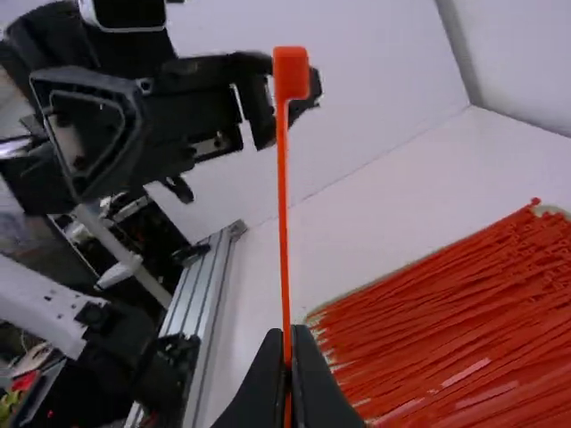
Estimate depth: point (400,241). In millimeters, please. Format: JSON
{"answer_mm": 564}
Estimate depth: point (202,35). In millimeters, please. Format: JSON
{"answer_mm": 714}
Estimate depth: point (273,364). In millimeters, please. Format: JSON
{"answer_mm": 71}
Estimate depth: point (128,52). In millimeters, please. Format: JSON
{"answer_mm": 208}
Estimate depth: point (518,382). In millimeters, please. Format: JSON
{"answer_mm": 311}
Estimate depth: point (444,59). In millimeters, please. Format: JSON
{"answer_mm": 757}
